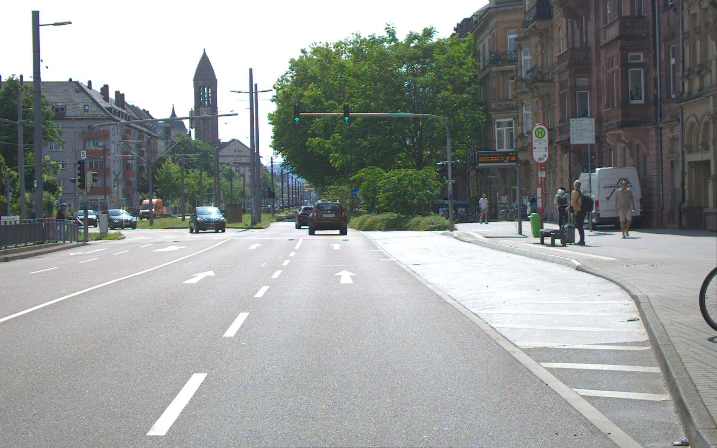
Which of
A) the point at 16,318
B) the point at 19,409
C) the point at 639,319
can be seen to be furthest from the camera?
the point at 16,318

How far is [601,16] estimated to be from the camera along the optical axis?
6295 cm

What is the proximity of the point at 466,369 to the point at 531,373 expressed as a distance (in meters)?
0.66

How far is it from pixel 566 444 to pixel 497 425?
678mm

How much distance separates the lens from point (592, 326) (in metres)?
14.7

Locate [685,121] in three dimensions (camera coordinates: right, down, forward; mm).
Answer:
(12593, -3720, 48887)

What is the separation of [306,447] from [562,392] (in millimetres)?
3027

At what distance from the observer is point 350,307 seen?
17894 millimetres

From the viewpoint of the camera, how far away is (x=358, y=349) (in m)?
13.2

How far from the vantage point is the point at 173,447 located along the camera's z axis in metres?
7.92

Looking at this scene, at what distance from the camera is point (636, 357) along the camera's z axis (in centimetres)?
1199

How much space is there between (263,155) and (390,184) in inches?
342

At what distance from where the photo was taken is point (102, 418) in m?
8.89

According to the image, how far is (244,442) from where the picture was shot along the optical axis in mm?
8134

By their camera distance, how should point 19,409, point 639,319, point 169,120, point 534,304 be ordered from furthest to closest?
point 169,120 → point 534,304 → point 639,319 → point 19,409

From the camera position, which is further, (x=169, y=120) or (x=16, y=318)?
(x=169, y=120)

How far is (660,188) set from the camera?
173 ft

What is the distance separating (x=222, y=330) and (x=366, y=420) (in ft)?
20.4

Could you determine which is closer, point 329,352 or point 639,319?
point 329,352

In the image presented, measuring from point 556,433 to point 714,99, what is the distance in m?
39.3

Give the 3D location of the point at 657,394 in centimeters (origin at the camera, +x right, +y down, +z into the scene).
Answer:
(233, 135, 990)

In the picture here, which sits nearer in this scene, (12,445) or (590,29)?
(12,445)

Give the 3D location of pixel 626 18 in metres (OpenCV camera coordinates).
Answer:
(11.13, -8.22, 52.69)
